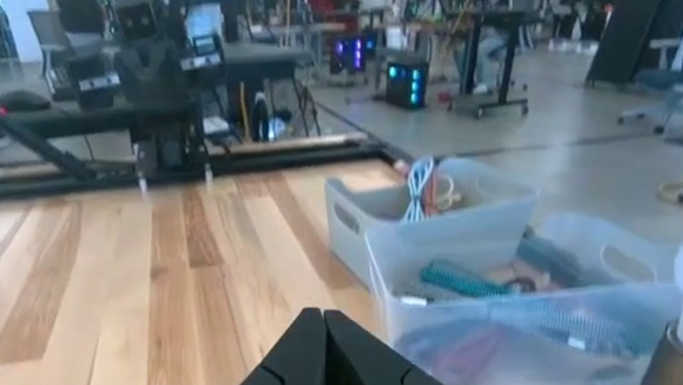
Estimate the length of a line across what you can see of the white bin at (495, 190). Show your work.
True span ≈ 21.0 cm
Edge pixels: (329, 236), (535, 199)
Span in pixels = sqrt((535 - 329)^2 + (236 - 199)^2) = 209 px
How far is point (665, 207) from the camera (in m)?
2.445
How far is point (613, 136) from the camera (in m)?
3.592
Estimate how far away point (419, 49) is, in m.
4.381
